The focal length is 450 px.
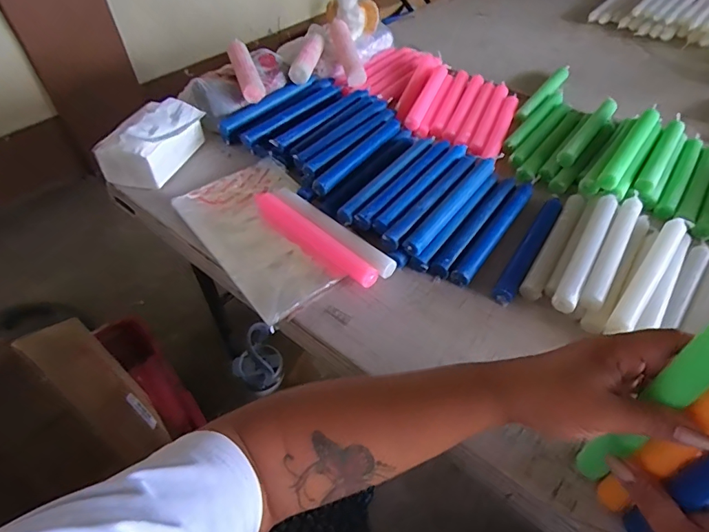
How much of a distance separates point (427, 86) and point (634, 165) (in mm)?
349

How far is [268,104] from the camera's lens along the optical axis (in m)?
0.71

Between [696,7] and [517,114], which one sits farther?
[696,7]

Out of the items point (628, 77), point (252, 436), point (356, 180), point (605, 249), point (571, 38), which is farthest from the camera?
point (571, 38)

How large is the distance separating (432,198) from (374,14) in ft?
1.59

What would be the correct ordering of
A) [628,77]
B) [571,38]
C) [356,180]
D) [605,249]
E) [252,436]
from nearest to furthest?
[252,436] < [605,249] < [356,180] < [628,77] < [571,38]

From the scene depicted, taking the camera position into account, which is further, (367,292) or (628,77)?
(628,77)

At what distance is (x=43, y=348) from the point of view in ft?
2.29

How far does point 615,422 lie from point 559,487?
0.13 m

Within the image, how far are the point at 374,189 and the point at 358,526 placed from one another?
40.5 cm

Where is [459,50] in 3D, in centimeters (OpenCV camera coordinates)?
(21.6, -44.3, 91.8)

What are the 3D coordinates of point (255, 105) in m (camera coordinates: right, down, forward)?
(-0.157, -0.252, 0.702)

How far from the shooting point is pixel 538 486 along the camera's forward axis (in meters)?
0.37

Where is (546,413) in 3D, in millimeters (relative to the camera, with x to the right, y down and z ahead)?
(125, 96, 289)

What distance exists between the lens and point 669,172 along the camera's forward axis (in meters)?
0.60

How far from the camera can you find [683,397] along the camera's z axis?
265mm

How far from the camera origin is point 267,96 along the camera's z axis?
28.08 inches

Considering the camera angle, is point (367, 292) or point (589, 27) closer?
point (367, 292)

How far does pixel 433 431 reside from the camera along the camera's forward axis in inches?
12.21

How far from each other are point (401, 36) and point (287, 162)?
1.711 feet

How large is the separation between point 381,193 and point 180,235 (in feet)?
0.89

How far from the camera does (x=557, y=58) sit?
0.90m

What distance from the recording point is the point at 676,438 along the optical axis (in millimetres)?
262
